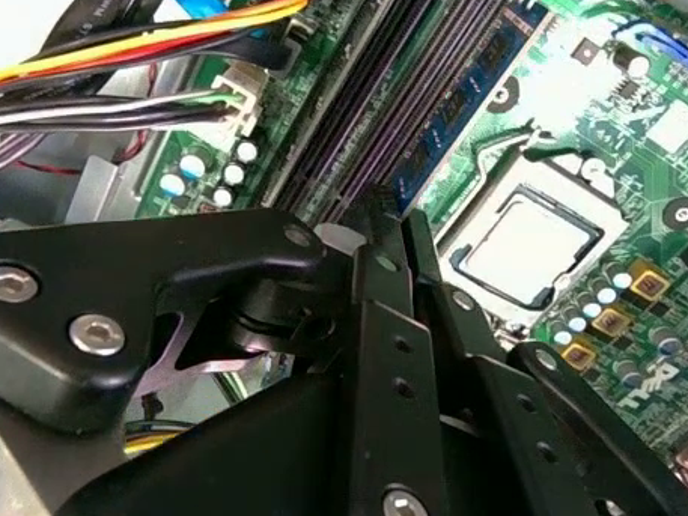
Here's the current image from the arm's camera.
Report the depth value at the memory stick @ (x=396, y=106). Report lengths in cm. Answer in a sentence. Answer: The memory stick @ (x=396, y=106) is at a depth of 17.7 cm.
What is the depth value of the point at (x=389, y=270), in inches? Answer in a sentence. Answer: Measured from the camera, the point at (x=389, y=270) is 4.9 in away.
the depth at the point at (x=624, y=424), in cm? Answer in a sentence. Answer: The distance between the lens and the point at (x=624, y=424) is 11.3 cm.
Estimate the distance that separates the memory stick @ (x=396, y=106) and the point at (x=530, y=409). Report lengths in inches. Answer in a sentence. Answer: A string stretched from the memory stick @ (x=396, y=106) to the point at (x=530, y=409) would measure 4.3 in.
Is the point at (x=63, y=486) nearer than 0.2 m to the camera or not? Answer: Yes
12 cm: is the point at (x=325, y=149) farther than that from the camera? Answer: Yes
